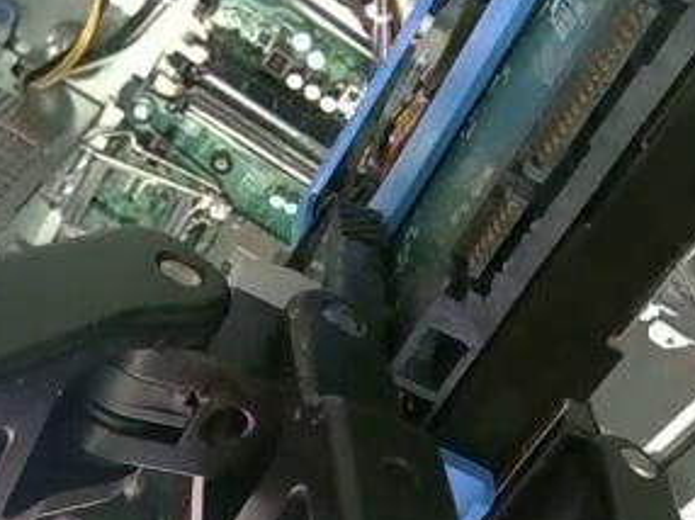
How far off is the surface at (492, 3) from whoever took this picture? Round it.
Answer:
15 cm
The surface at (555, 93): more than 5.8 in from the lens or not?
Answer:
No
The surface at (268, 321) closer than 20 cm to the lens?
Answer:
Yes
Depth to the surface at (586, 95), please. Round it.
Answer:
11 cm
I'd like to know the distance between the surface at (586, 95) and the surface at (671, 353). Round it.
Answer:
29 cm
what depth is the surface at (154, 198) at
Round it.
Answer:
47 cm
